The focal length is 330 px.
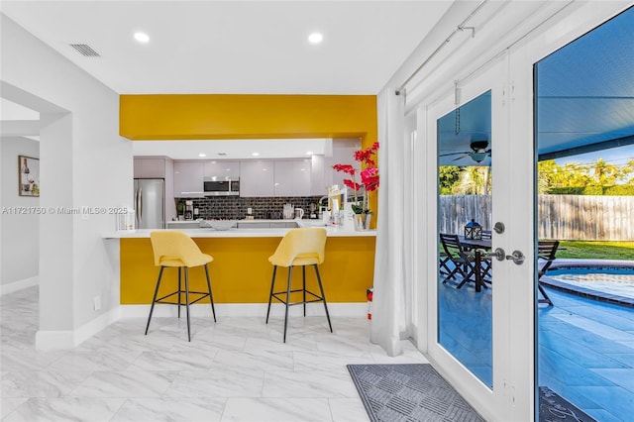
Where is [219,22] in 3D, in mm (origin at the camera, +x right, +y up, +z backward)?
(-649, 1256, -2215)

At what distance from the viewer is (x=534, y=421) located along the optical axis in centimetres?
156

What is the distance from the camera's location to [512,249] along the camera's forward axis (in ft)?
5.49

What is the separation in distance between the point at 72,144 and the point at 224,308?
2.11m

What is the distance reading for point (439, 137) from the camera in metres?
2.50

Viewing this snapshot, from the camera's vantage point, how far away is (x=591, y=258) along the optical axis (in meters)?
1.31

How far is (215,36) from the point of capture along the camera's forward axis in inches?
93.6

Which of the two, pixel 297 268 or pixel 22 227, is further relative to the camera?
pixel 22 227

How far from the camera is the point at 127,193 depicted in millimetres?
3713

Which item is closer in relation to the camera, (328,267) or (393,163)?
(393,163)

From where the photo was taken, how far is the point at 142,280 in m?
3.62

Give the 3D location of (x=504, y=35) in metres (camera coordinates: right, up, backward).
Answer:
(0.94, 0.88, -1.66)

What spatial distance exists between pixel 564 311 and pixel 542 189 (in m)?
0.54

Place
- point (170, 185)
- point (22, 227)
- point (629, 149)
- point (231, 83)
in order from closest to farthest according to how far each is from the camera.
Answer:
point (629, 149) < point (231, 83) < point (22, 227) < point (170, 185)

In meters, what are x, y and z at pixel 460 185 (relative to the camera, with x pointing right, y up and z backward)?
(0.95, 0.17, -2.21)

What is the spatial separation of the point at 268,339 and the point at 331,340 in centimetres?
56

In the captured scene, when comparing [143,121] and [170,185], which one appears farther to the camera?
[170,185]

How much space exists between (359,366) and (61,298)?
258 cm

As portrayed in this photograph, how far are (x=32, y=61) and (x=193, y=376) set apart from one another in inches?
100

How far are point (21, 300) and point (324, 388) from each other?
4.54 m

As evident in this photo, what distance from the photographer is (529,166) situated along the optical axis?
157cm

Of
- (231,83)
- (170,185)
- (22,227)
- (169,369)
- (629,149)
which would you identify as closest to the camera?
(629,149)

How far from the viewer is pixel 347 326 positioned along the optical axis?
3.32 metres
